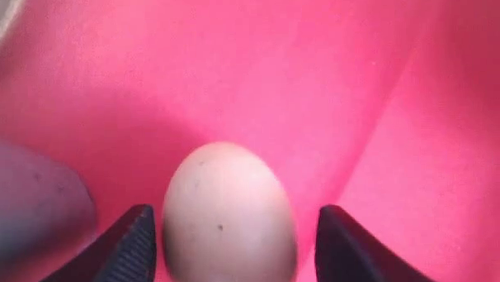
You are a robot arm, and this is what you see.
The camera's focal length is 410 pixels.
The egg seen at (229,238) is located 1.6 centimeters from the end effector's fingertips.
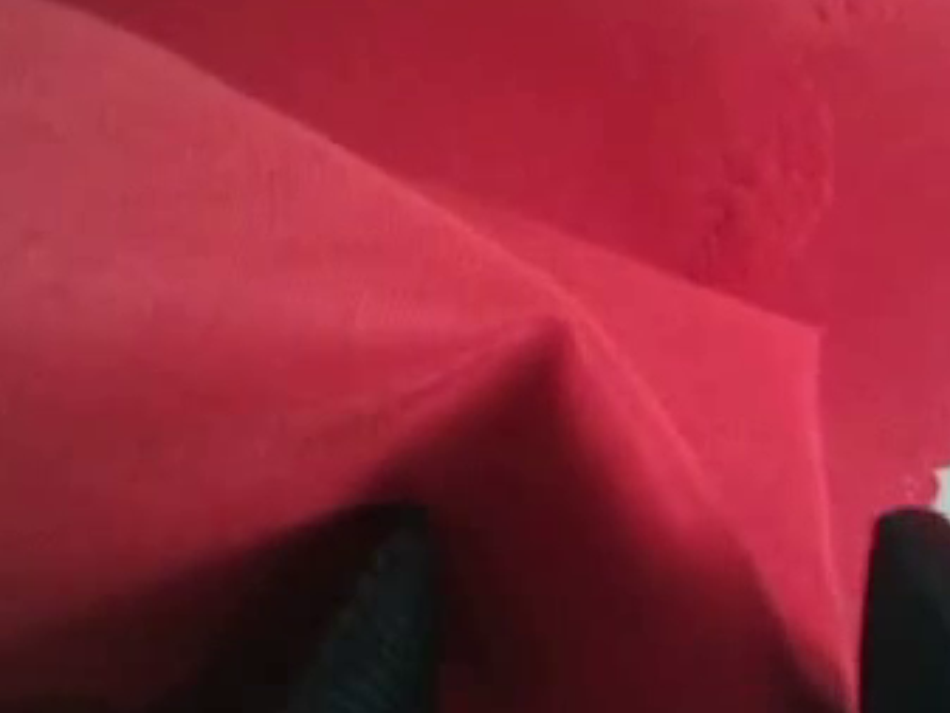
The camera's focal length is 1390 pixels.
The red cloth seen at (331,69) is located 5.9 centimeters from the end effector's fingertips.
